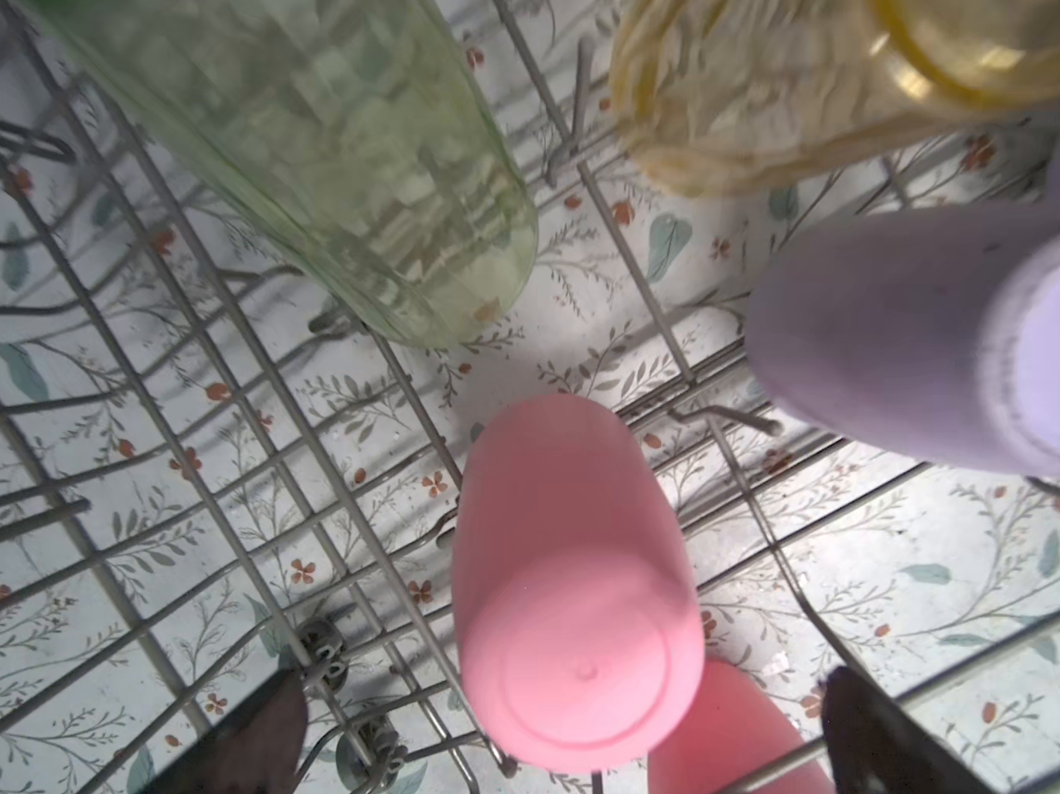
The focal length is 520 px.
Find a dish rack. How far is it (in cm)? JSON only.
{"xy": [683, 398], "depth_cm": 25.8}
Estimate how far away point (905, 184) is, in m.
0.245
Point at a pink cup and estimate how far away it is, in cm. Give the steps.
Location: (574, 588)
Endpoints: (454, 605), (687, 561)
Apparent size = √((687 - 454)² + (605 - 561)²) = 237 px
Actual size ≈ 5.8 cm
Distance from the camera = focal length × actual size / apparent size = 520 × 5.8 / 237 = 12.7 cm
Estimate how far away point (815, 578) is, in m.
0.266
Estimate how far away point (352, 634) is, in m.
0.277
